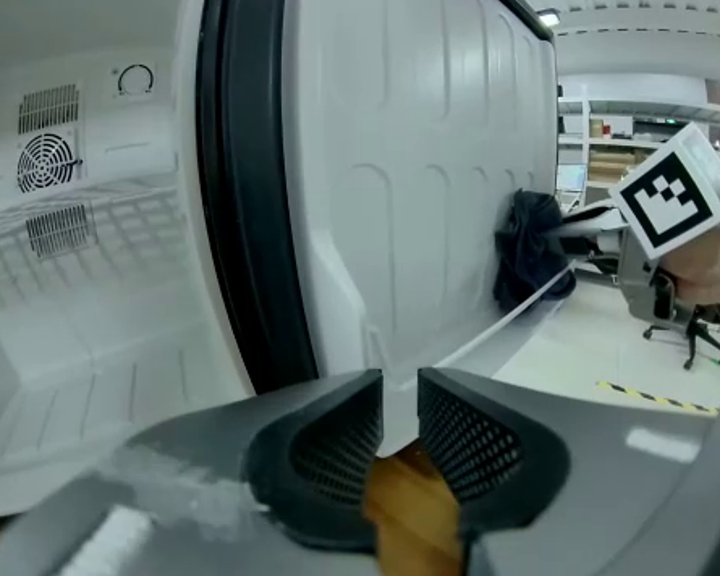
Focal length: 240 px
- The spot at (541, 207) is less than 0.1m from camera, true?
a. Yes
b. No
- b
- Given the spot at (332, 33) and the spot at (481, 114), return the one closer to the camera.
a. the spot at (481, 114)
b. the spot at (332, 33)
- b
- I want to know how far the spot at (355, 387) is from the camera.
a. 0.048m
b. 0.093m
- b
